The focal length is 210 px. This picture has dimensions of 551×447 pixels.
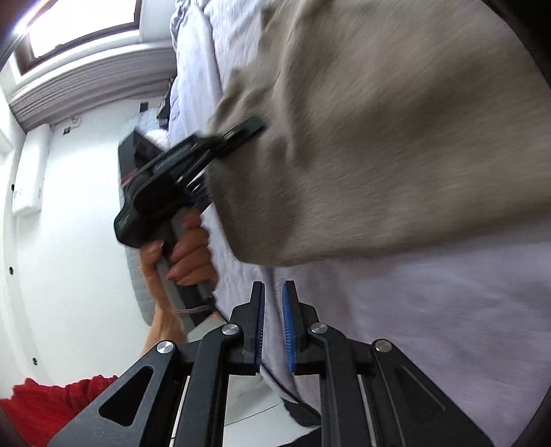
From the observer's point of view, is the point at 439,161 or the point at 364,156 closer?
the point at 439,161

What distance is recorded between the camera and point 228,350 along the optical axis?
0.070 metres

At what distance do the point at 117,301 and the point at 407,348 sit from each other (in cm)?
150.2

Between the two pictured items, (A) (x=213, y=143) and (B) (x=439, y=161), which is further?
(A) (x=213, y=143)

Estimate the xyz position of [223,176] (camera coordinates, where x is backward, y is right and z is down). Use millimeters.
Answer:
(-176, -43, -49)

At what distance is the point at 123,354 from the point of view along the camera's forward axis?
0.979 metres

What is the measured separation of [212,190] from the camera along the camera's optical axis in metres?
0.179

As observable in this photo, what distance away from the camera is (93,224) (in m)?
1.069

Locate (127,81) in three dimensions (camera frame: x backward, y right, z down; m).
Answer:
(-1.089, -1.194, -1.251)

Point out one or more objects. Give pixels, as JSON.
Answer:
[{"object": "bedspread", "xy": [413, 326]}, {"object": "smeared taupe sheet", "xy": [395, 137]}]

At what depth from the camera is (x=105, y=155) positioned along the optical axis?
3.836ft

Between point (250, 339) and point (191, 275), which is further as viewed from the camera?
point (191, 275)

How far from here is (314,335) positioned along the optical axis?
0.239 feet

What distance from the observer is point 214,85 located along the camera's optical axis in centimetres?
30.5

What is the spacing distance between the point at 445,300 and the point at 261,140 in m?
0.168

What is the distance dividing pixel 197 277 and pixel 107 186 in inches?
60.62

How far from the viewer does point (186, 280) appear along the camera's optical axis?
15.7 centimetres

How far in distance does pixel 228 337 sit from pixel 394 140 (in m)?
0.122
